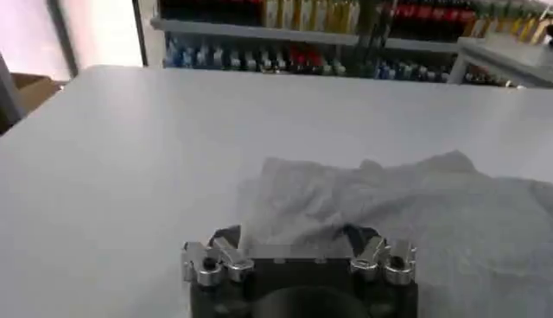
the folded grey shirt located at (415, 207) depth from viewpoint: 28 cm
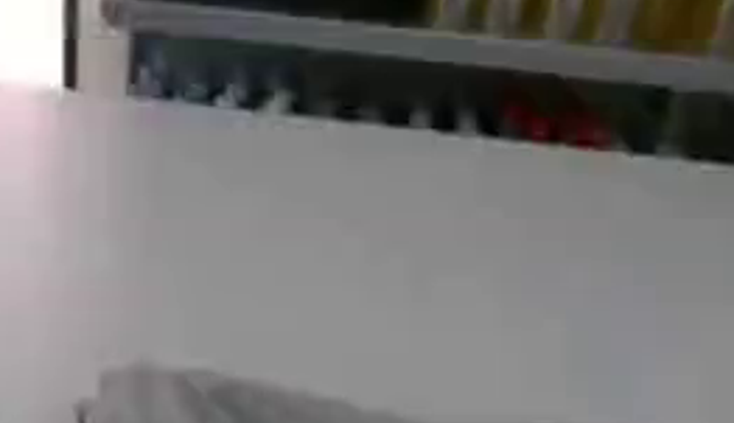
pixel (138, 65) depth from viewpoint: 164 cm
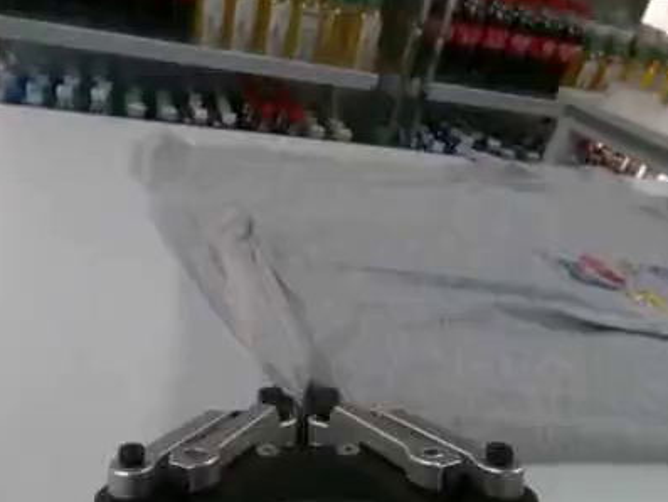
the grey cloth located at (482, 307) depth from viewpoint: 33 cm
